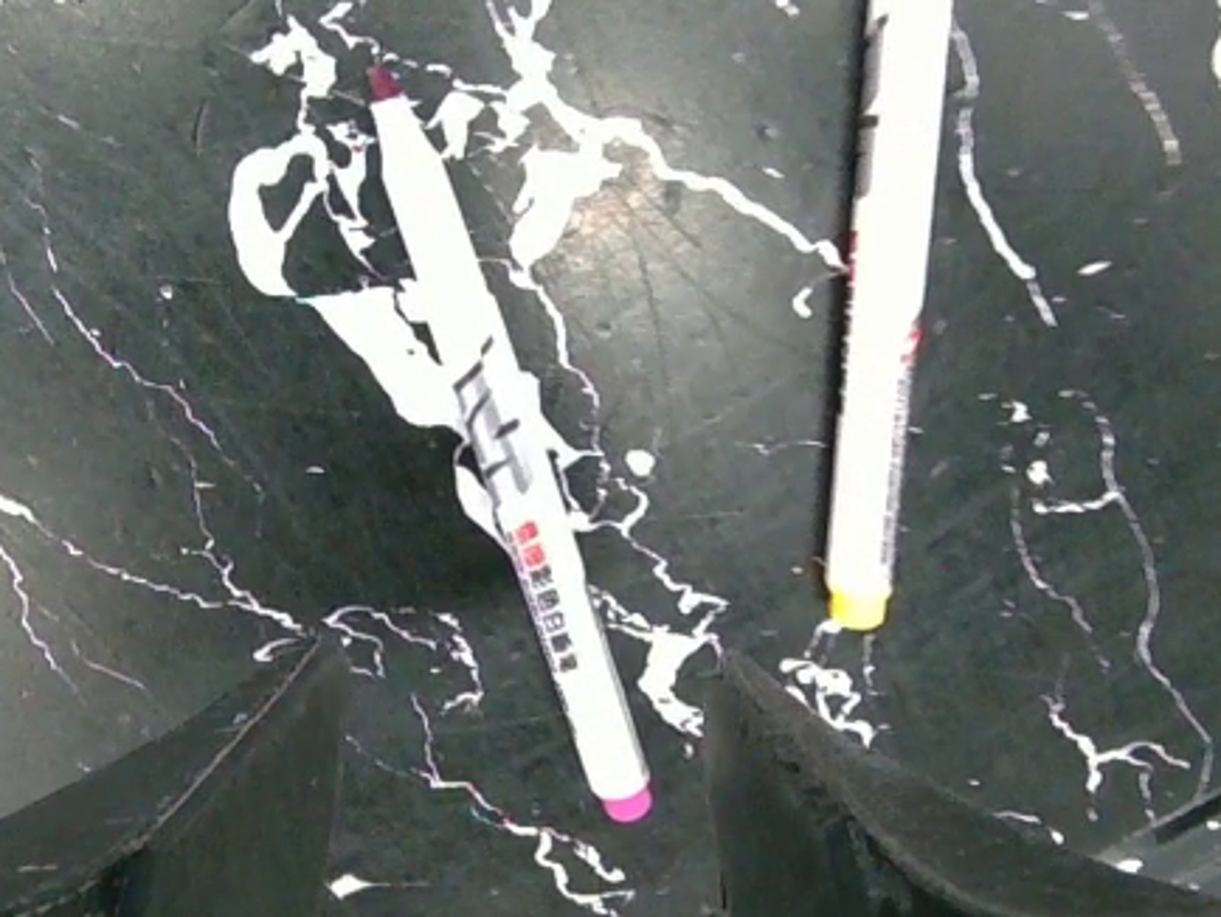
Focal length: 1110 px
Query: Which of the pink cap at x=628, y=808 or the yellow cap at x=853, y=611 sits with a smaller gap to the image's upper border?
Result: the yellow cap
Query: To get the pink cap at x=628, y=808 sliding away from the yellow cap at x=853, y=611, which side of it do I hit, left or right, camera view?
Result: right
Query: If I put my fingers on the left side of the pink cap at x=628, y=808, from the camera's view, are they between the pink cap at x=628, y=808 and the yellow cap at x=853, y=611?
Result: no
